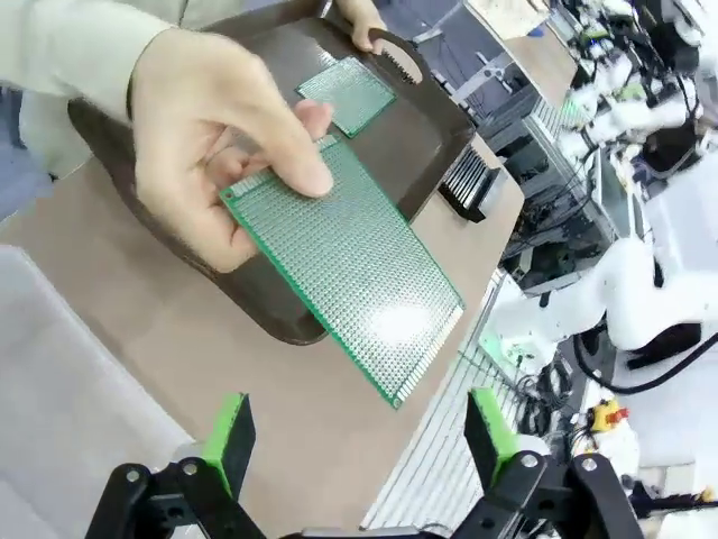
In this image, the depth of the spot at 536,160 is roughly 218.3 centimetres.
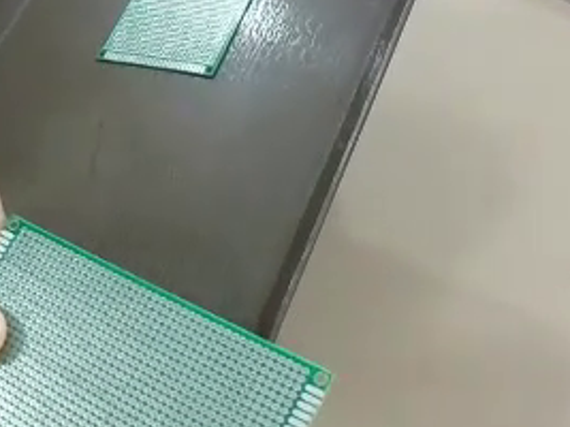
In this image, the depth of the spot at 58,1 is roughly 49.3 centimetres.
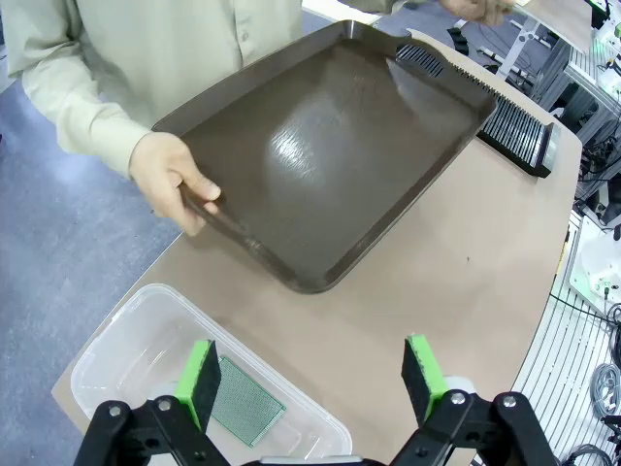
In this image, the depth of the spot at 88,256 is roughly 136.1 centimetres.
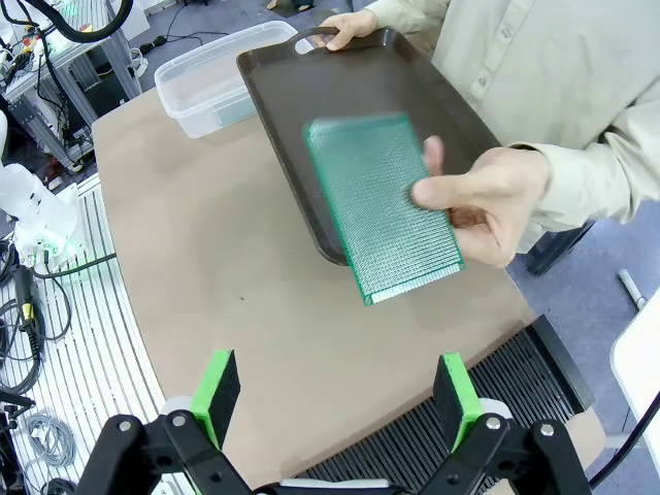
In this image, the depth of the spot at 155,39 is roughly 215.0 centimetres.
